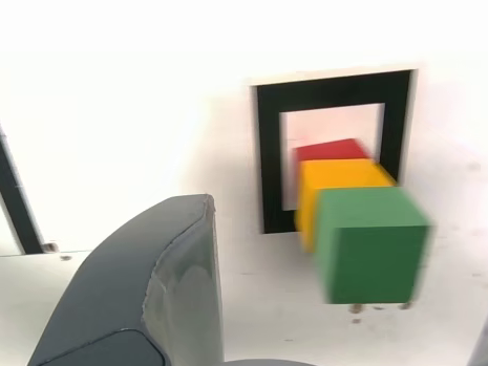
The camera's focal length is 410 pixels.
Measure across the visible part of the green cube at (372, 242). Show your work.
Actual span ≈ 5.3 cm
Edges: (372, 188), (372, 302)
Apparent span = 302 − 188 = 114 px
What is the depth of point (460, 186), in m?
0.280
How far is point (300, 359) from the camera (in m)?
0.367
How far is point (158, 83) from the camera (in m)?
0.255
